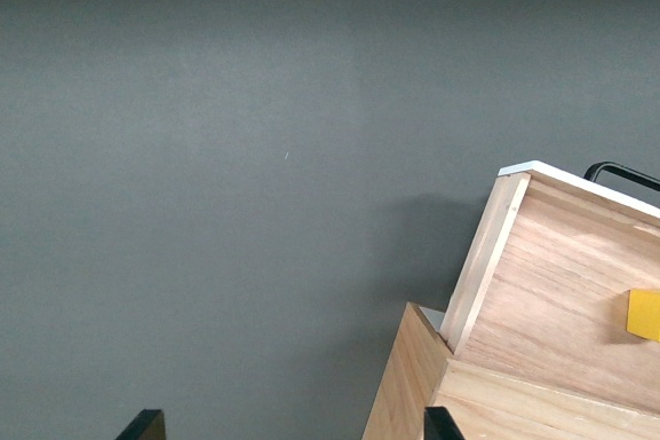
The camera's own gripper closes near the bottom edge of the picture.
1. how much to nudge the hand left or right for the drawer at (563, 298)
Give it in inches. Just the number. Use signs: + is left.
-11
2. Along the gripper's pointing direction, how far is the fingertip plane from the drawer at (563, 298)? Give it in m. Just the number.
0.33
